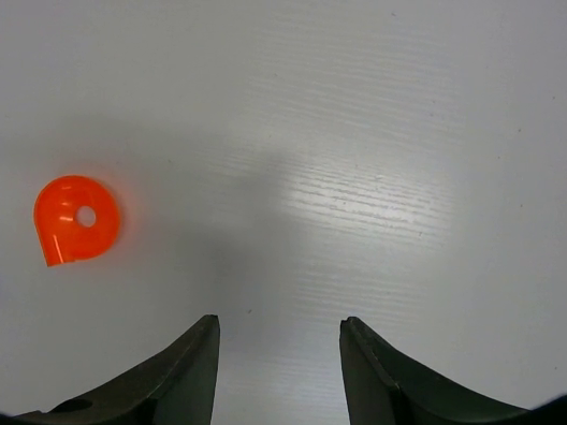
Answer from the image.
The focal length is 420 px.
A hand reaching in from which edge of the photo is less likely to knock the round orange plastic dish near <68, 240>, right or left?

right

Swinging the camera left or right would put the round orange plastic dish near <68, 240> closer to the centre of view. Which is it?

left

